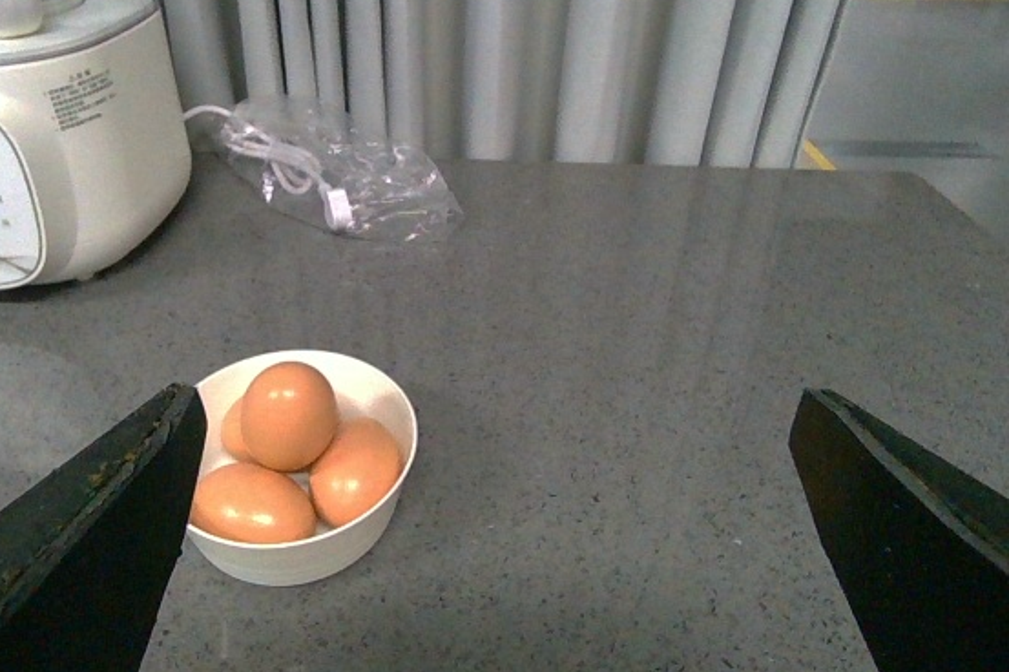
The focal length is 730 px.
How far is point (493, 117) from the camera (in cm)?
72.1
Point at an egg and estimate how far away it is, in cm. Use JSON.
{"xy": [245, 501], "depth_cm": 30.9}
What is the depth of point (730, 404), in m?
0.420
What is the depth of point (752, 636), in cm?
29.8
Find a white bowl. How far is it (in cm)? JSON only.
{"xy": [365, 391], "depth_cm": 37.6}
